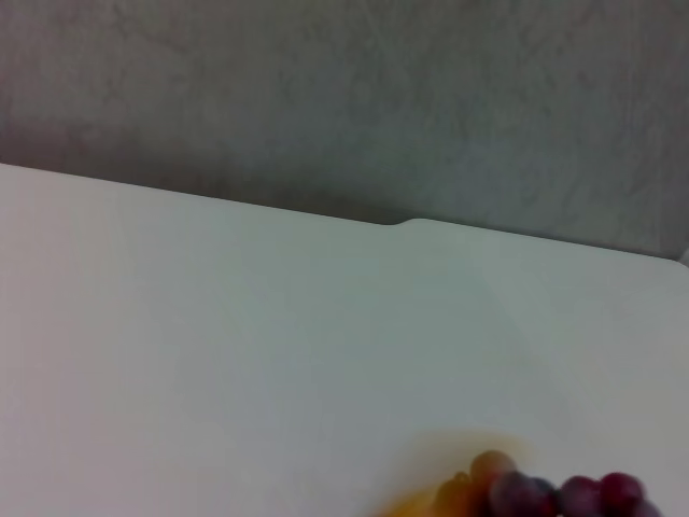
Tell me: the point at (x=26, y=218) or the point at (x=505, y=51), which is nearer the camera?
The point at (x=26, y=218).
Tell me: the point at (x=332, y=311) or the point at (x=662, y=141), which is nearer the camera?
The point at (x=332, y=311).
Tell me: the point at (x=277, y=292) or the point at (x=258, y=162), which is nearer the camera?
The point at (x=277, y=292).
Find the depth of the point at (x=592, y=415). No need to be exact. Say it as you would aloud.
Forty-five centimetres.
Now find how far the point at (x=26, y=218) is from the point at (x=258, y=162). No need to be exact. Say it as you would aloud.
Nineteen centimetres.
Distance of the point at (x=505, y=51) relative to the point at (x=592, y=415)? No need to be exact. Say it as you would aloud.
Twenty-nine centimetres.
